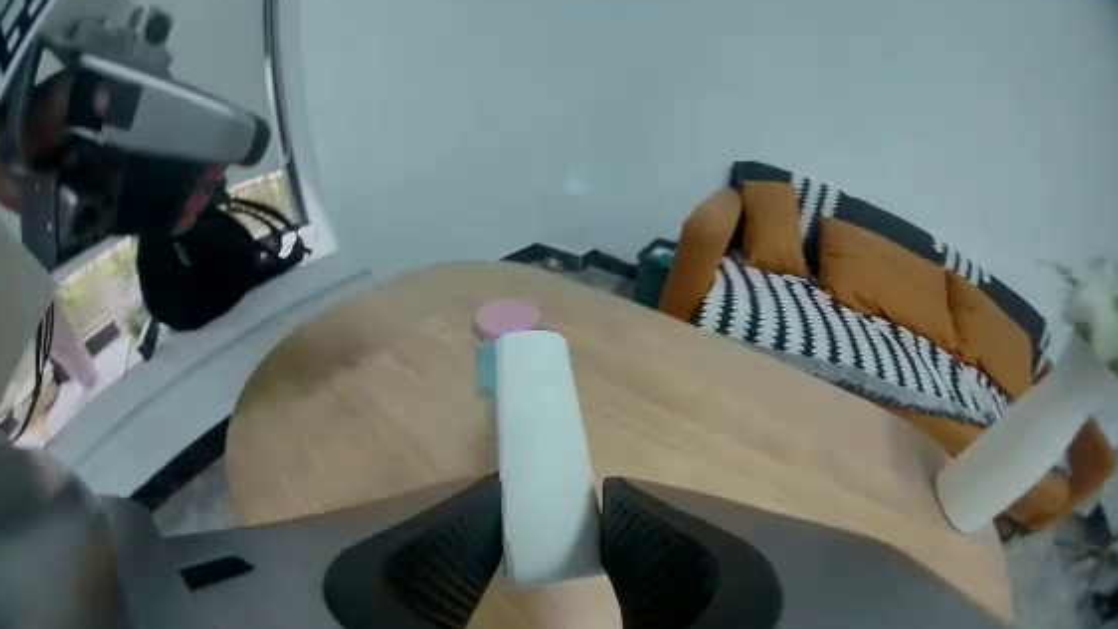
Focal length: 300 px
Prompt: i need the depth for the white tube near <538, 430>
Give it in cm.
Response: 11.1cm

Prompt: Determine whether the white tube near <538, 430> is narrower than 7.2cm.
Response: yes

